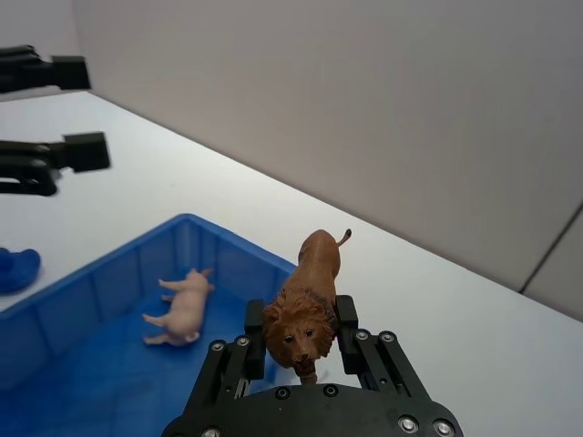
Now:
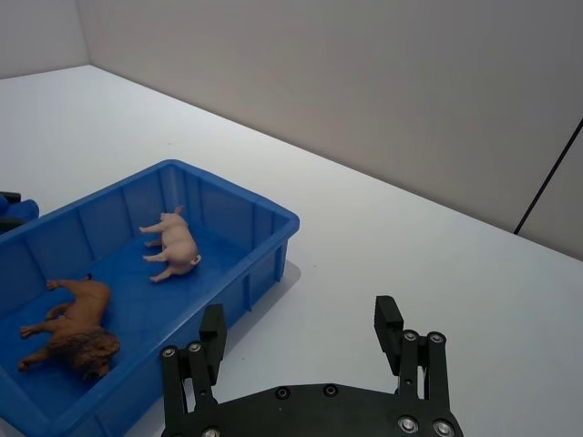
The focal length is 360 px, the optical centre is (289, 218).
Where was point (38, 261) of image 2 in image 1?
[47, 330]
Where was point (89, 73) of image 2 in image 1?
[87, 101]
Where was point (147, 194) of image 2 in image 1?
[160, 250]
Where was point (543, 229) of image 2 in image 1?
[549, 290]
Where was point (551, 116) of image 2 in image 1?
[560, 187]
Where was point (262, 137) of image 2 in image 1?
[268, 181]
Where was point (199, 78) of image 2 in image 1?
[204, 116]
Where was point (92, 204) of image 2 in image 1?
[107, 265]
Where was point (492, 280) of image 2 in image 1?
[505, 346]
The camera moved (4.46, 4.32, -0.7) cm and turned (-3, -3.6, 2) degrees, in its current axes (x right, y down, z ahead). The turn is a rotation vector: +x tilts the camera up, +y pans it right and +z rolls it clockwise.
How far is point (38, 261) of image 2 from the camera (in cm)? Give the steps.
In image 1: (47, 330)
Lens distortion: small
Corrected for the turn = (47, 330) rotated by (3, 3.6, -2) degrees = (85, 313)
Parallax in y = 313 - 261 = 52 px
Pixels from centre = 313 - 218 = 95 px
Depth = (focal length · move down - pixels from centre · move ahead) / parallax = (360 · 4.32 - 95 · (-0.7)) / 52 = (1555.2 - (-66.5)) / 52 = 1621.7 / 52 = 31.2 cm
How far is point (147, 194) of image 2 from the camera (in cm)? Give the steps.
In image 1: (160, 250)
Lens distortion: small
Corrected for the turn = (160, 250) rotated by (3, 3.6, -2) degrees = (186, 235)
Parallax in y = 235 - 194 = 41 px
Pixels from centre = 235 - 218 = 17 px
Depth = (focal length · move down - pixels from centre · move ahead) / parallax = (360 · 4.32 - 17 · (-0.7)) / 41 = (1555.2 - (-11.9)) / 41 = 1567.1 / 41 = 38.2 cm
